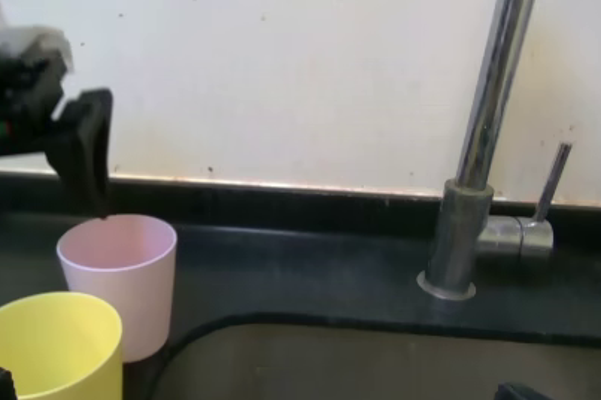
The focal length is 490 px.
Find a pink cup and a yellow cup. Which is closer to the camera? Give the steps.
Pink cup: pixel (118, 250), depth ≈ 34.6 cm
Yellow cup: pixel (48, 336), depth ≈ 26.0 cm
Comparison: 26.0 < 34.6
Closer to the camera: yellow cup
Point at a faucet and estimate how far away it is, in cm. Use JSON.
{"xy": [473, 232], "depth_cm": 37.9}
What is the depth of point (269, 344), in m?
0.375
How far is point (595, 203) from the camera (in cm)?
47.7
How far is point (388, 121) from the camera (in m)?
0.458
